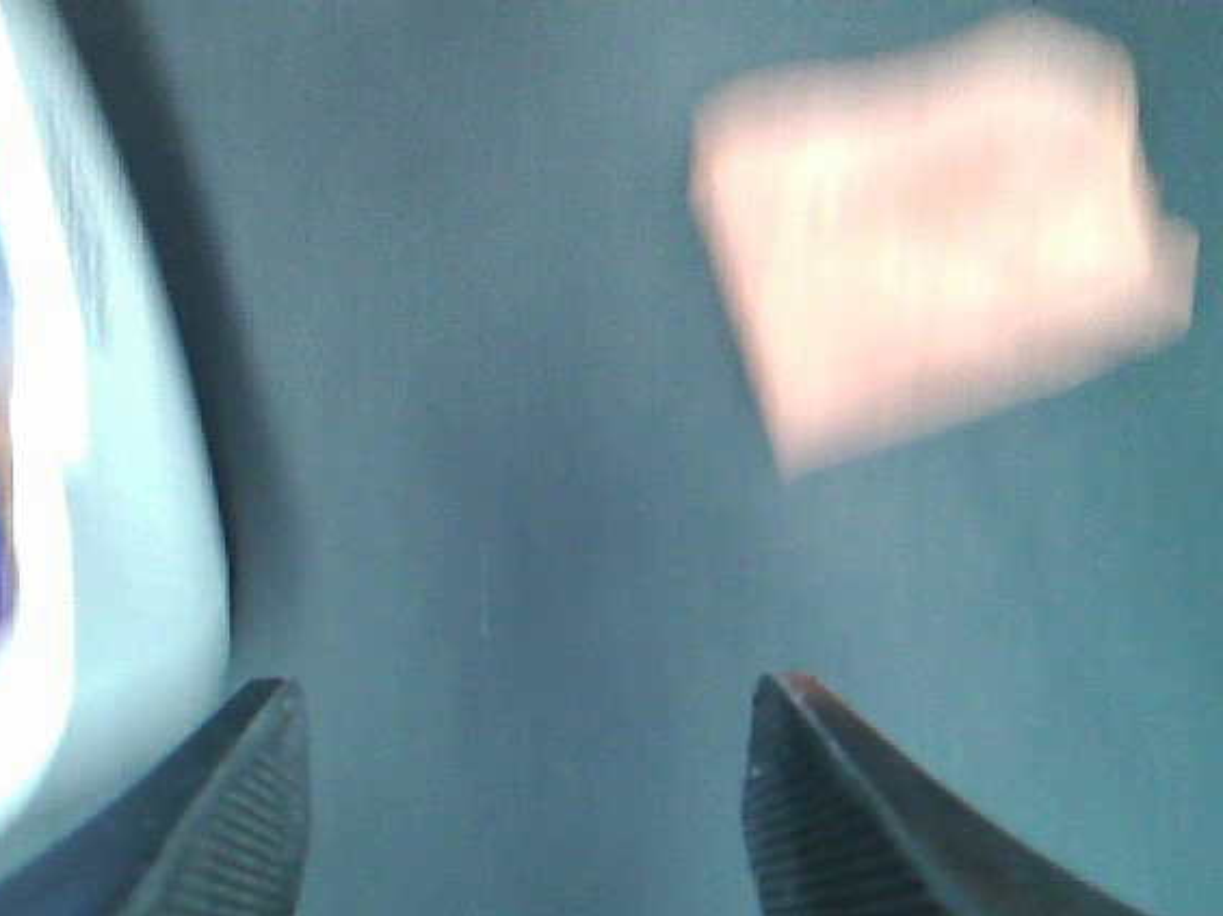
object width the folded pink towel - 191 mm
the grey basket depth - 310 mm
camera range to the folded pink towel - 458 mm
